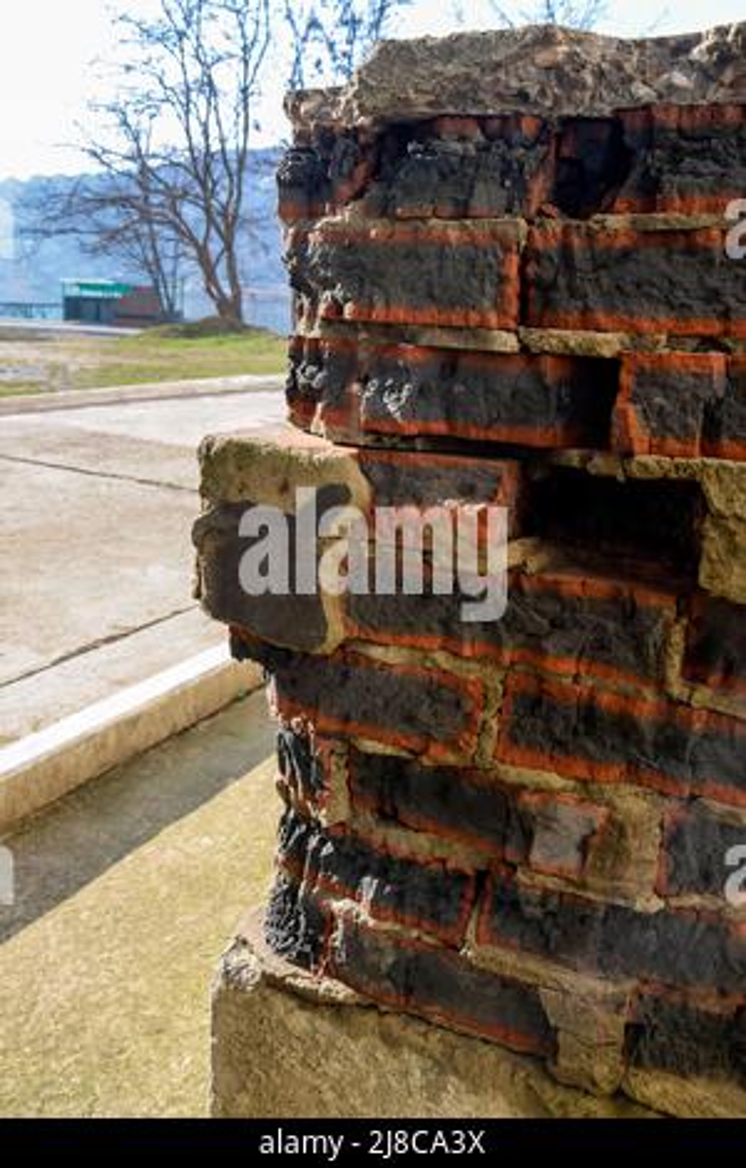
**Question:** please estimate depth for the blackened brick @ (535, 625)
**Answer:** 42.5 inches

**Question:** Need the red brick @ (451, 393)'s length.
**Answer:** 9.3 inches

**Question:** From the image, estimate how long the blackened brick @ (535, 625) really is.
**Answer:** 9.2 inches

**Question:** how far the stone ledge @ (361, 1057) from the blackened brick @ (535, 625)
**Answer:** 15.3 inches

